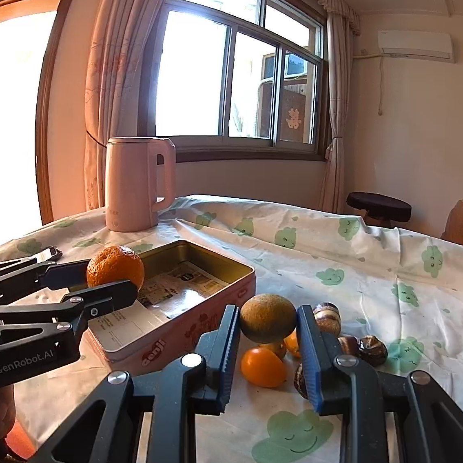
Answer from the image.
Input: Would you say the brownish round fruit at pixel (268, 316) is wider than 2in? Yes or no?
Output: No.
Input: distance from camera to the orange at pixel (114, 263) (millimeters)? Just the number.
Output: 146
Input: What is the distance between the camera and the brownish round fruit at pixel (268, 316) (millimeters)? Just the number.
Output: 108
